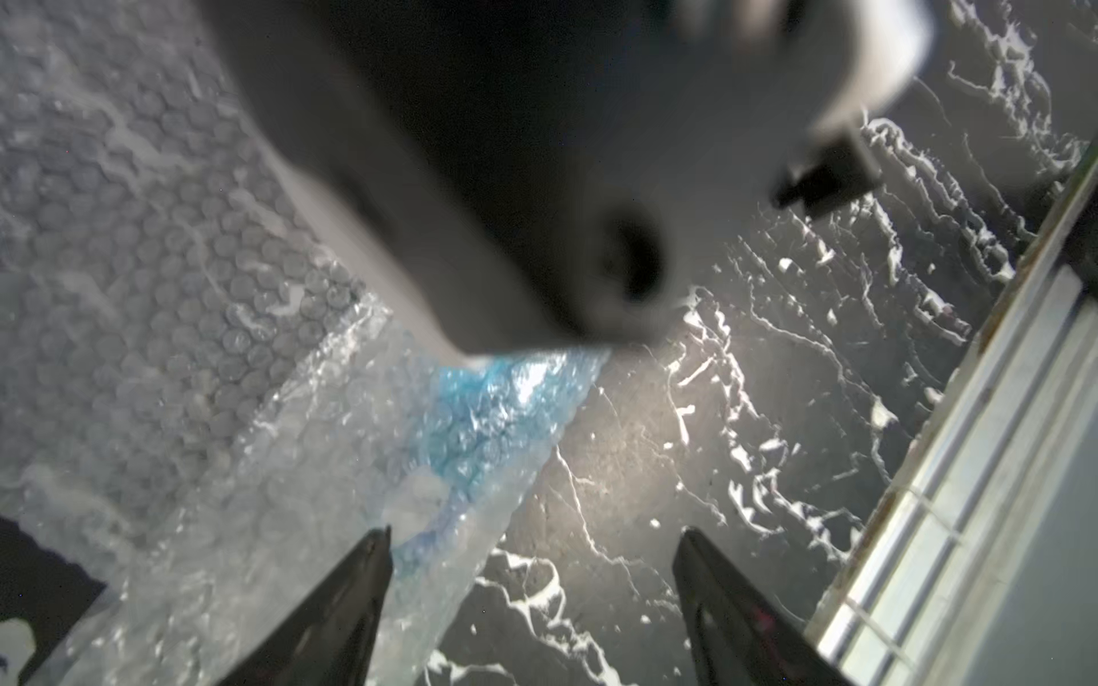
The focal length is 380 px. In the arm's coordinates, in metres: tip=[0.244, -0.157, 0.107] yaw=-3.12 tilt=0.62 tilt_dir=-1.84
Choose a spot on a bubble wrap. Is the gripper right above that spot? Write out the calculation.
Bubble wrap: pixel (230, 420)
Where the gripper would land: (497, 473)
Offset right in the picture ≈ -0.113 m
Offset up in the picture ≈ 0.025 m
Picture right, in the arm's axes = (cos(yaw), sin(yaw)) = (cos(-3.12), sin(-3.12)) = (-1.000, -0.022)
Picture up, in the arm's axes = (-sin(yaw), cos(yaw)) = (0.022, -1.000)
Move = offset right · picture right + offset up · picture up = -0.113 · (-1.000, -0.022) + 0.025 · (0.022, -1.000) = (0.114, -0.023) m
New position = tip + move = (0.244, -0.157) + (0.114, -0.023) = (0.358, -0.180) m
Length of the move = √(0.114² + (-0.023)²) = 0.116 m
Lined up (within 0.02 m)? 0.116 ≥ 0.02, so no
